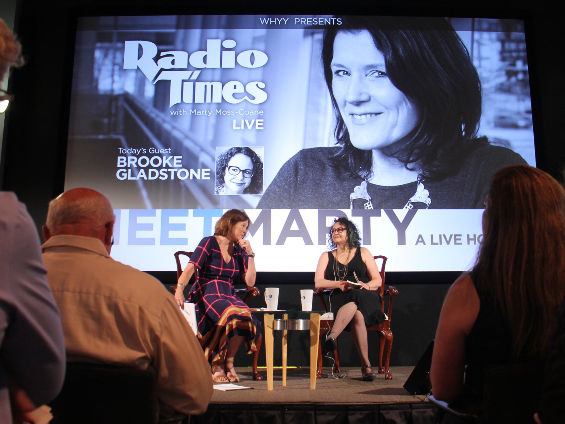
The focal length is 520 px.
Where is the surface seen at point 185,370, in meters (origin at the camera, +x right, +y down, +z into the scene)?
(-0.26, 0.42, 1.40)

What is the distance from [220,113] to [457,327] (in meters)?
4.04

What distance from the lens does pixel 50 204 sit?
1.63 metres

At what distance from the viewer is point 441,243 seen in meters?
4.71

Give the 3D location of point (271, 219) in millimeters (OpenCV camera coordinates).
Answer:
(-104, 71, 4795)

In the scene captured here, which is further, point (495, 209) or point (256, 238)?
point (256, 238)

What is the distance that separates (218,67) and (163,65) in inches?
21.4

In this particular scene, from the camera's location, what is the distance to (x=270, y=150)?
16.1ft

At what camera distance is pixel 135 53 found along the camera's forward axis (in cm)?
511

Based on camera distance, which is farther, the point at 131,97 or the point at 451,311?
the point at 131,97

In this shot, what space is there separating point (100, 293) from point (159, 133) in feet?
12.4

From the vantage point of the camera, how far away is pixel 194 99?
5017mm

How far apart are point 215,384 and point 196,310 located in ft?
2.09

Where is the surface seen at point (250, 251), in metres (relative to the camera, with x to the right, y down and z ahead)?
(-0.25, 0.31, 4.11)

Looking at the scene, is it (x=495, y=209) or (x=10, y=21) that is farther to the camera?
(x=10, y=21)

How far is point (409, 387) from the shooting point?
7.60 feet

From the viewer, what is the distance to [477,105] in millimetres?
4915

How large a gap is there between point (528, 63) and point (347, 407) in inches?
156

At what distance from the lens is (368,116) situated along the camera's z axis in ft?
16.0

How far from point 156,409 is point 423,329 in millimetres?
3911

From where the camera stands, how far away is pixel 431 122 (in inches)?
192
